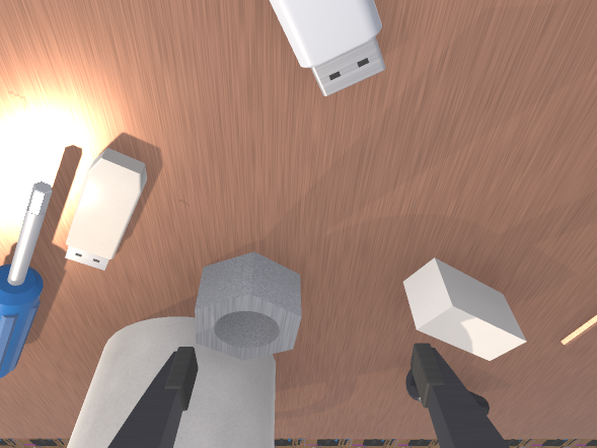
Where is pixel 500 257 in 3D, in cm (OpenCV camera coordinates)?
(7.9, 1.3, 15.9)

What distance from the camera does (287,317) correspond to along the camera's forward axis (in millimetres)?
148

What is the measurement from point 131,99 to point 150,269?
0.072 m

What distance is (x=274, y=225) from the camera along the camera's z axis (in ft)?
0.475

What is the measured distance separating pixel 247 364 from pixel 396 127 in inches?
4.76

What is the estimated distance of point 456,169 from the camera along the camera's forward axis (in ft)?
0.427

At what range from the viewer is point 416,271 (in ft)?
0.536

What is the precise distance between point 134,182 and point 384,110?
0.077 metres

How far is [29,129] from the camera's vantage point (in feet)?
0.383

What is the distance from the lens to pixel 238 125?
0.117 m

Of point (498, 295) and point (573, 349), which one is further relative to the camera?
point (573, 349)

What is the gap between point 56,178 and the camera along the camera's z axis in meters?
0.129

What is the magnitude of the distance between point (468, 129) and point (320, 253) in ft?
0.222

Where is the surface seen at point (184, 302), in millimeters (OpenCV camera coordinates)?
(-49, 34, 174)

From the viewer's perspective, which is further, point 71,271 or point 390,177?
point 71,271

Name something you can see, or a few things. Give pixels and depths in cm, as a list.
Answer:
- nut (247,292): 13.9 cm
- plug (104,208): 12.7 cm
- block (461,311): 14.4 cm
- screwdriver (9,300): 14.2 cm

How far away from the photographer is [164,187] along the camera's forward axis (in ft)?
0.433
